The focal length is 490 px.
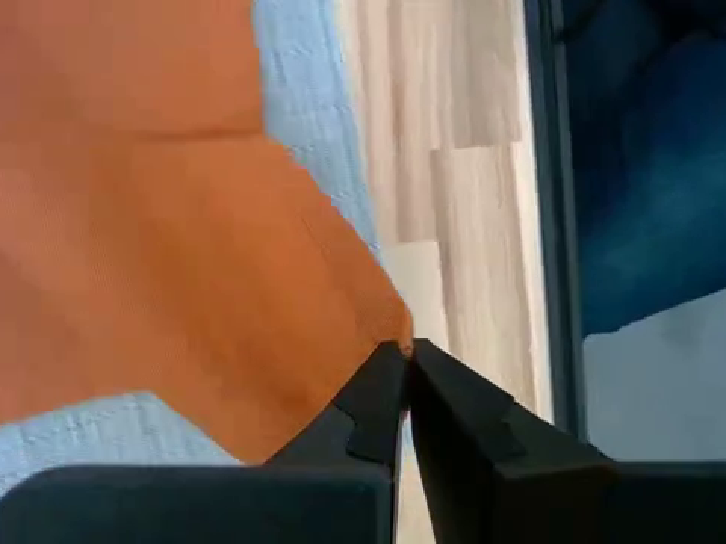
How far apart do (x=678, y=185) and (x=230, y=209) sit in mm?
456

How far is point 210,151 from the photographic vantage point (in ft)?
0.576

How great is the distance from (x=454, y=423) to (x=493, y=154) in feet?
0.569

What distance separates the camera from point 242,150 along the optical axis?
0.180 meters

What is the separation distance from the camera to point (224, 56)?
17.6 cm

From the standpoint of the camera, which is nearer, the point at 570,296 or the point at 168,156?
the point at 168,156

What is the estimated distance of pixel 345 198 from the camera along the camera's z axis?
19.7 centimetres

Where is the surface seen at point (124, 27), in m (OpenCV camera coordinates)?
(-0.079, -0.081, 0.162)

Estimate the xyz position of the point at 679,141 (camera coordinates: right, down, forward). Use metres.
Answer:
(0.304, -0.125, 0.468)

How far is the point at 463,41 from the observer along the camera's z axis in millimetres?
208

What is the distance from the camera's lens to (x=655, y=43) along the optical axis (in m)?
0.546

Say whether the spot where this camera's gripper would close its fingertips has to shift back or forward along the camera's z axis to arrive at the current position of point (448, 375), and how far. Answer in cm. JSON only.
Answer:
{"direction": "back", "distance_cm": 2.7}

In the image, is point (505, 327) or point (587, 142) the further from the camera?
point (587, 142)

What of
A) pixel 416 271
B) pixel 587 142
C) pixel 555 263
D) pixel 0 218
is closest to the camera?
pixel 0 218

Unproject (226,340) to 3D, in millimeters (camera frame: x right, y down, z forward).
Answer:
(-51, 25, 180)

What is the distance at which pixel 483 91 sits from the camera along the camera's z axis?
0.214 meters

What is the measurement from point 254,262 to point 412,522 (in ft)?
0.463

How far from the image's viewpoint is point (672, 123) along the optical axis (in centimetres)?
47.6

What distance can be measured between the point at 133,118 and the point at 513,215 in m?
0.161

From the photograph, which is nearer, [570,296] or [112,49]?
[112,49]

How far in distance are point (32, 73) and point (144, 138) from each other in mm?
37

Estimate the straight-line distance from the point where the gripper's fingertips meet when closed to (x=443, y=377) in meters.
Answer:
0.028

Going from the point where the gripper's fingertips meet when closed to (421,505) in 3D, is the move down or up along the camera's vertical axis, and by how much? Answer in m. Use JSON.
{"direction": "down", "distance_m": 0.088}

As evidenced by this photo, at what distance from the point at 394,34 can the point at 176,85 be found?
0.289 ft

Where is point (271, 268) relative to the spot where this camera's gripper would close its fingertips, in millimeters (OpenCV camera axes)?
(-43, -21, 70)

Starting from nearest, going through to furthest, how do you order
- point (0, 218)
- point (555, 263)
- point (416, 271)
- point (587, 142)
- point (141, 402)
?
point (0, 218) < point (141, 402) < point (416, 271) < point (555, 263) < point (587, 142)

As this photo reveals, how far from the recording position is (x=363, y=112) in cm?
19.7
